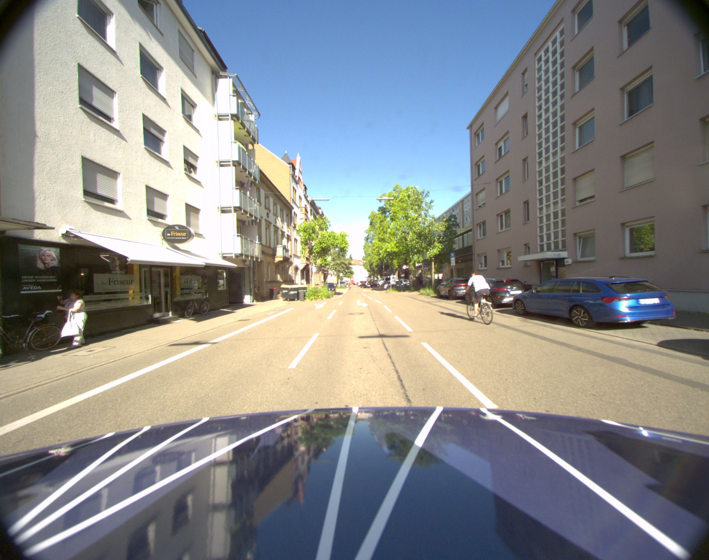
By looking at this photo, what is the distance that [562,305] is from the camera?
7.94m

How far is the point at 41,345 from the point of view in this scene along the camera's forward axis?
618cm

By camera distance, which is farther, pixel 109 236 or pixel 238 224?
pixel 238 224

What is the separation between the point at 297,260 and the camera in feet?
110

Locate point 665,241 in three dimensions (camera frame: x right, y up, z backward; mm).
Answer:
(10919, 1457, -8791)

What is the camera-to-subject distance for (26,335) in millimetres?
6088

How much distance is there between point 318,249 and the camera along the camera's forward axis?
2303cm

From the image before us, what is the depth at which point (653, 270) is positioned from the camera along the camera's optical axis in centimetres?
914

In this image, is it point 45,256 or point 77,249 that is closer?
point 45,256

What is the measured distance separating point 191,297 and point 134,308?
107 inches

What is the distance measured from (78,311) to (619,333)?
583 inches

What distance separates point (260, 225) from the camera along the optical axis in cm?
2151

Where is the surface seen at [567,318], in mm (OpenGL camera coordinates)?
(6608, -1103, -7754)

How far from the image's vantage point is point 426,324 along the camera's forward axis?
934 cm

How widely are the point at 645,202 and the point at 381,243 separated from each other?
3430 cm

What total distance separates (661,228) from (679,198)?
3.37ft

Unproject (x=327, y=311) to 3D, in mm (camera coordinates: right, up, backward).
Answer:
(-1603, -1610, -14008)

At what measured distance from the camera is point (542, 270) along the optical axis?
49.0ft

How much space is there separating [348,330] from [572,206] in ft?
43.0

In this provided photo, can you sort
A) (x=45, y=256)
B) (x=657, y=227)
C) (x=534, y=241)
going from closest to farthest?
(x=45, y=256) < (x=657, y=227) < (x=534, y=241)

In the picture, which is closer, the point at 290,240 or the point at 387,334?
the point at 387,334

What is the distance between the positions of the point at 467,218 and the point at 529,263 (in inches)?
2575

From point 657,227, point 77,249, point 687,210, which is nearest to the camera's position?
point 77,249
